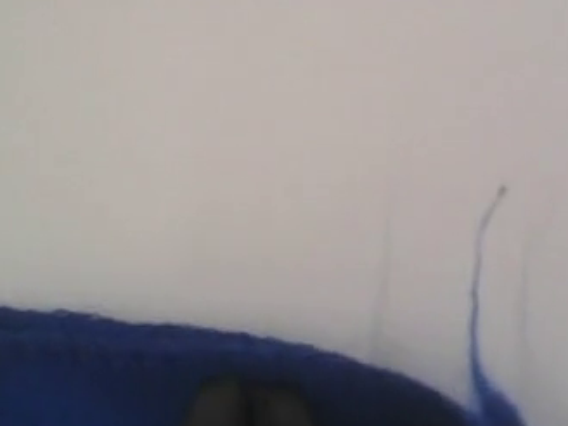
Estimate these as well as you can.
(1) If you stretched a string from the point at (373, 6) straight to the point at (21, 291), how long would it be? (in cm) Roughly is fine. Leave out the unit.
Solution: 7
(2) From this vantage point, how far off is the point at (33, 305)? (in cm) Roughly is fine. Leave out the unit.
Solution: 14
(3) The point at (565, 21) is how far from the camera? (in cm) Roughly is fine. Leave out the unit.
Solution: 14
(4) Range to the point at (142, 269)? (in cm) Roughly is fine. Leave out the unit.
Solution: 14
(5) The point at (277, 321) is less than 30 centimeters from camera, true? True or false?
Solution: true
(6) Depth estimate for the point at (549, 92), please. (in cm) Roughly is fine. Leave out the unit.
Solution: 14
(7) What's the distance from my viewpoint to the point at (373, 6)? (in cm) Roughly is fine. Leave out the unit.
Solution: 14
